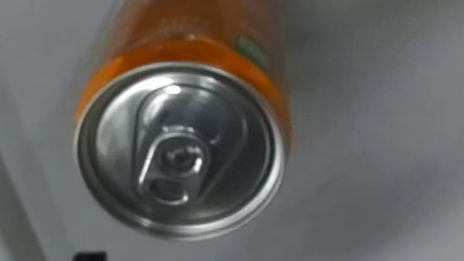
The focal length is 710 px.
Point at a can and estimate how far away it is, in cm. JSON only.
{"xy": [184, 117], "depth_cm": 17.5}
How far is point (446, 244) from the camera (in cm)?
32.1
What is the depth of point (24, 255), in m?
0.335
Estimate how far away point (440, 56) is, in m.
0.269
